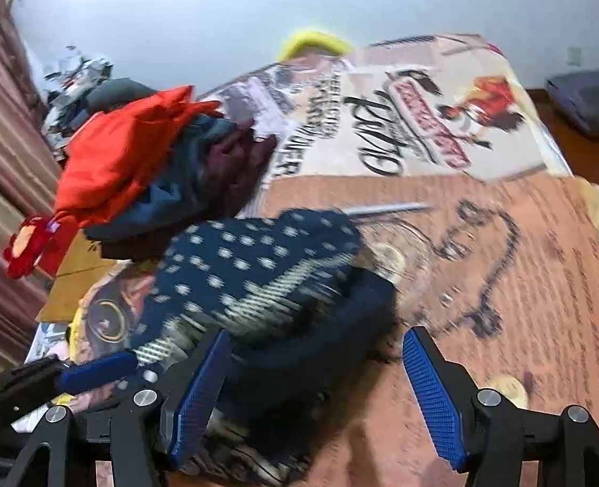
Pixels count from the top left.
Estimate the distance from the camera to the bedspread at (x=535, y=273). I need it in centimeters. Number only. 21.1
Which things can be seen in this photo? A crumpled navy patterned cloth, a pile of folded clothes, a printed bed cover, a curtain and two black gripper jaws with blue pads are in view.
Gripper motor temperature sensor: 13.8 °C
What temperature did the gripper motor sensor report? The gripper motor sensor reported 13.8 °C.
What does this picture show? A gripper with blue pads is held over a bed with a printed cover, where a dark patterned cloth lies crumpled near a stack of folded clothes.
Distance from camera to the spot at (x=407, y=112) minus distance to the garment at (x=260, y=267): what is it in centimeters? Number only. 26.6
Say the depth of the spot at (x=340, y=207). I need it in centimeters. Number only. 39.4
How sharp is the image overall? Somewhat soft and slightly blurry
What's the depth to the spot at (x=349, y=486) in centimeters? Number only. 15.2
